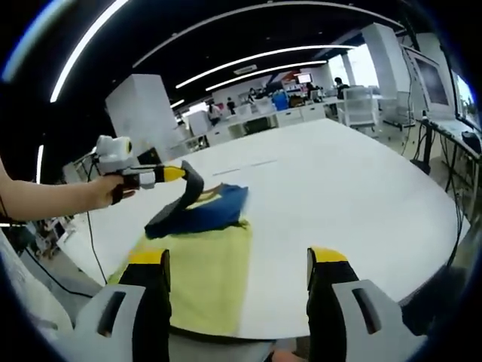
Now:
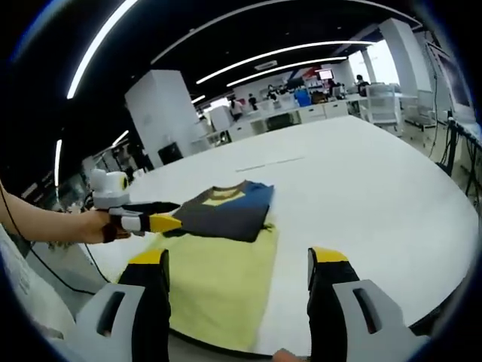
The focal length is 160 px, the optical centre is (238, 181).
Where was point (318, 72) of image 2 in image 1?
[297, 75]
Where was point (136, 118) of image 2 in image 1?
[116, 122]
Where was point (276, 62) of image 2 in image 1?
[255, 67]
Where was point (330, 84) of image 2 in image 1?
[309, 88]
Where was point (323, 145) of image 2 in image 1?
[297, 147]
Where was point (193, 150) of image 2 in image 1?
[172, 155]
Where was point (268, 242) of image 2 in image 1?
[244, 238]
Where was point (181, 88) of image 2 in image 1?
[161, 92]
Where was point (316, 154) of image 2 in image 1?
[290, 157]
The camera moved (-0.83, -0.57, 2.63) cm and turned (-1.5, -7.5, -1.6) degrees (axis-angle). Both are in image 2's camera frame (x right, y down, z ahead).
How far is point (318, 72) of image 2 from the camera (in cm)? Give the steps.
Match in image 1: (297, 75)
Lens distortion: too large to triangulate
Depth by eye ≈ 367.9 cm
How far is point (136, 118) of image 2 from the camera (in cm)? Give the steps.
Match in image 1: (116, 122)
Lens distortion: too large to triangulate
Depth by eye ≈ 281.3 cm
